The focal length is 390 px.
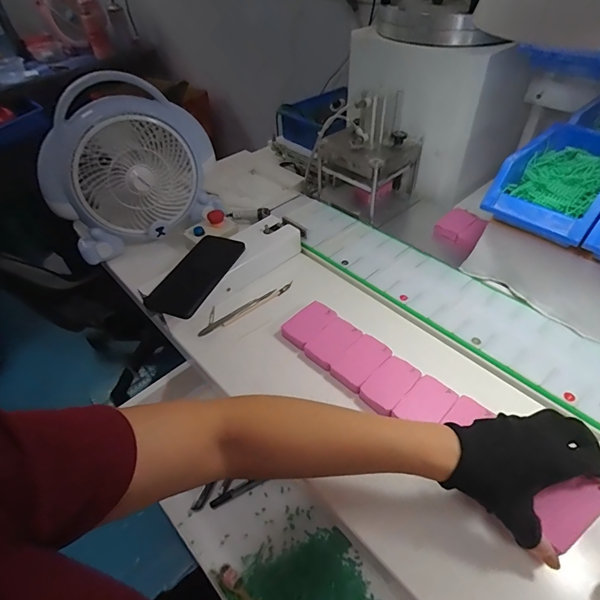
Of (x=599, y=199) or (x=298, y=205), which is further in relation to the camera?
(x=298, y=205)

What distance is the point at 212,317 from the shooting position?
583mm

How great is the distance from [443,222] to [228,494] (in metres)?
0.543

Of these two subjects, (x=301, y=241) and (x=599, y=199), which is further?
(x=301, y=241)

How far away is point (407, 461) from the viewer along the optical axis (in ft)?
1.090

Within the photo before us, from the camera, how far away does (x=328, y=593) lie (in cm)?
43.0

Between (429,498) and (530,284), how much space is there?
0.325 metres

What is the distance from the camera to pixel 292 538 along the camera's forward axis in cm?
47.6

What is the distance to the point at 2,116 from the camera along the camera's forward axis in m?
1.557

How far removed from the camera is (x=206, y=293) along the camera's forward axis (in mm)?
536

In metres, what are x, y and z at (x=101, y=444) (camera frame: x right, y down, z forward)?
(-0.126, 0.091, 0.248)

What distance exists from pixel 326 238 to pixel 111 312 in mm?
638

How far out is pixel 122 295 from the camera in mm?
951

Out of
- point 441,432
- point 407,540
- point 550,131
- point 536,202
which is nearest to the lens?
point 441,432

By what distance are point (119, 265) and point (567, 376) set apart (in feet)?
2.267

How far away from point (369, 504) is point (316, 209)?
525 mm

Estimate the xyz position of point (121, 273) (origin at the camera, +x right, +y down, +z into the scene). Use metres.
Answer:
(-0.316, -0.047, 0.697)

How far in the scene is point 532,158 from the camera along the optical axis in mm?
531

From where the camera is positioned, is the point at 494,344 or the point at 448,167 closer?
the point at 494,344

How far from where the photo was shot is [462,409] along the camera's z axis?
436 millimetres

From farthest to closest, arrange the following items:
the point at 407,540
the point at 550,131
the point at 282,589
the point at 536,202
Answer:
the point at 550,131, the point at 536,202, the point at 282,589, the point at 407,540

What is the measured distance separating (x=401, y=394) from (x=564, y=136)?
1.383ft

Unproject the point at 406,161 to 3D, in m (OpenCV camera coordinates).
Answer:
(0.187, -0.243, 0.690)
